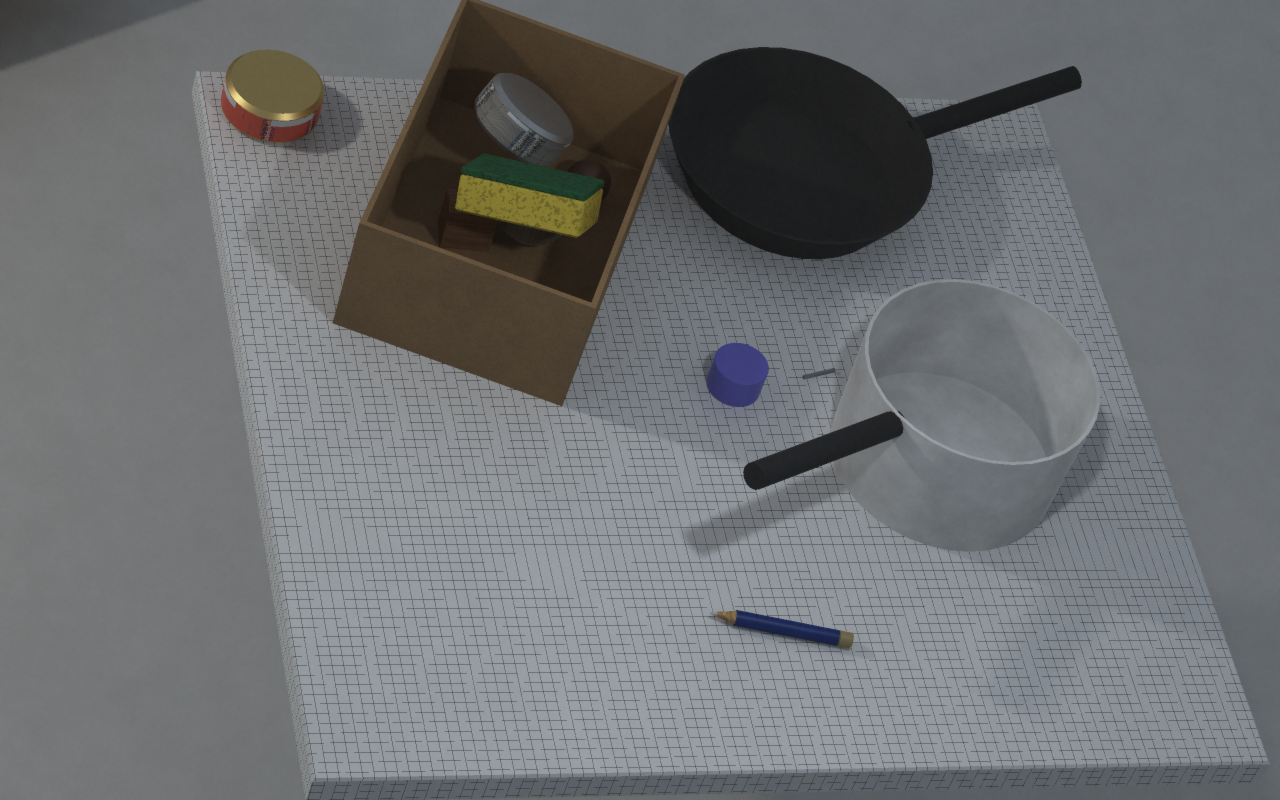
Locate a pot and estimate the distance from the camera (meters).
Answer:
(966,401), 3.252 meters

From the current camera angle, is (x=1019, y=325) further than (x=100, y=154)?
No

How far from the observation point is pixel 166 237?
13.313 ft

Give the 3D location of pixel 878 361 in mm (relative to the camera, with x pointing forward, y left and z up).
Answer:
(3222, -200, 32)

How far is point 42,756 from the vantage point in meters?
3.585

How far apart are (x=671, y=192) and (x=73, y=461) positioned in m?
0.804

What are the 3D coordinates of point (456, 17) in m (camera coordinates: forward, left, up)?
(3.242, 0.155, 0.323)

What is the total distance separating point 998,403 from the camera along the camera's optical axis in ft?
10.693

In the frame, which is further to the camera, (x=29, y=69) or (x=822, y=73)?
(x=29, y=69)

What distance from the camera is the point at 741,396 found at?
3.179 meters

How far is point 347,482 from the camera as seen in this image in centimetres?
303.4

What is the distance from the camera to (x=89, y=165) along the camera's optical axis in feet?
13.452

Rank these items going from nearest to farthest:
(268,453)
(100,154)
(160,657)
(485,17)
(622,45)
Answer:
(268,453) < (485,17) < (160,657) < (100,154) < (622,45)

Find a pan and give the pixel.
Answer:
(816, 147)

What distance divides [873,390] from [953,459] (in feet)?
0.286

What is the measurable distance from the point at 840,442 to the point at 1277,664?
1.169 metres

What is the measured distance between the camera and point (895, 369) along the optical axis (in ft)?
10.654

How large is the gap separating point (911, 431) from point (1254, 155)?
1.622 meters

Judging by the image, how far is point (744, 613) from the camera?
3026 millimetres
